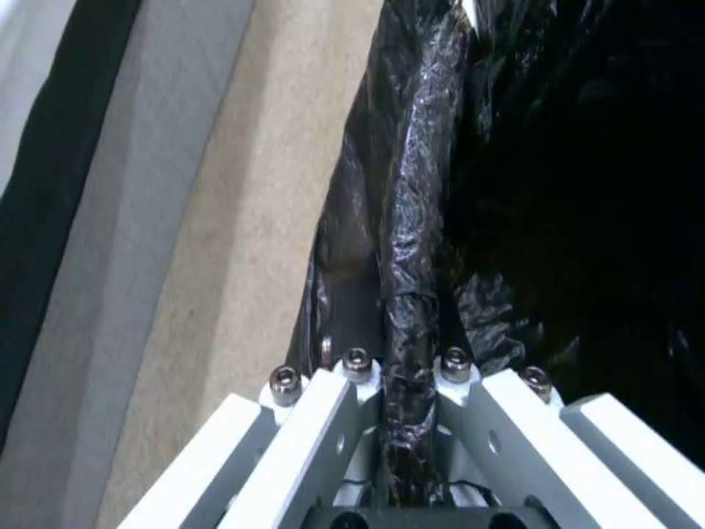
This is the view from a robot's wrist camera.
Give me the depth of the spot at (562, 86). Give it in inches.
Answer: 6.8 in
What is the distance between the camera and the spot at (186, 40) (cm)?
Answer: 50.3 cm
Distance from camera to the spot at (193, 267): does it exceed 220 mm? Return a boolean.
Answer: True
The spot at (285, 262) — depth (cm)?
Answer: 49.5 cm
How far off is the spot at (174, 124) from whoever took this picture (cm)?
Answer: 50.8 cm
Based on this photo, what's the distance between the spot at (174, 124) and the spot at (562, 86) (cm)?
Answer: 49.7 cm
